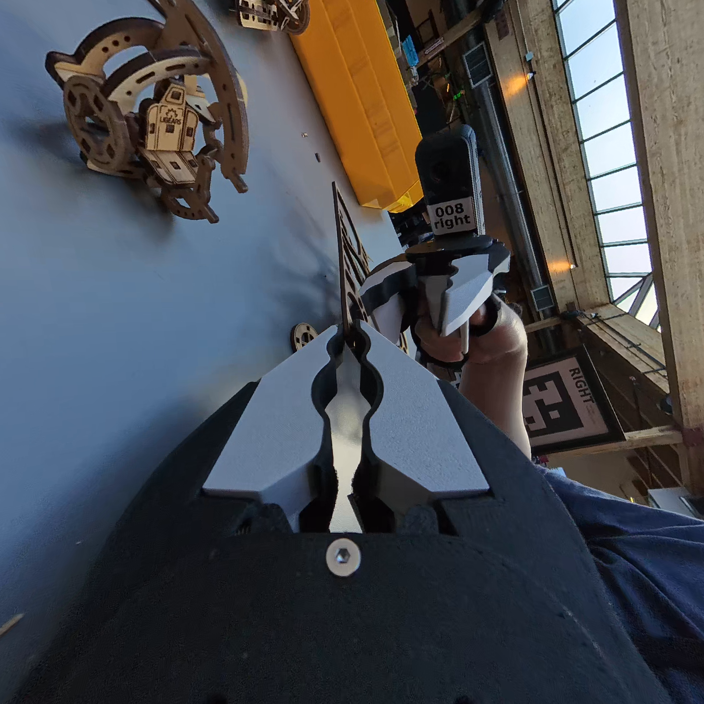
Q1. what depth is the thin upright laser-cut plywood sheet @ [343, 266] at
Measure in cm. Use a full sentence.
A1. From the lens, the thin upright laser-cut plywood sheet @ [343, 266] is about 16.0 centimeters away.

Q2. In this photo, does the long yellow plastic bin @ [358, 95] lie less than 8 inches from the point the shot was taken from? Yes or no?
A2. no

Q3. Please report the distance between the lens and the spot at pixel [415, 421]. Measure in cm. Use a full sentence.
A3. The spot at pixel [415, 421] appears at a camera distance of 8.1 centimeters.

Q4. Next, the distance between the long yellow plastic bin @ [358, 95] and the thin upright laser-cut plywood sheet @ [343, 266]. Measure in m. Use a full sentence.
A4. The actual distance between the long yellow plastic bin @ [358, 95] and the thin upright laser-cut plywood sheet @ [343, 266] is close to 0.326 meters.

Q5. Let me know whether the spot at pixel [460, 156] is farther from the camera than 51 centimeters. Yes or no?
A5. no

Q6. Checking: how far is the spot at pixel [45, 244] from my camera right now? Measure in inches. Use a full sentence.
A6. The distance from the camera to the spot at pixel [45, 244] is 3.2 inches.

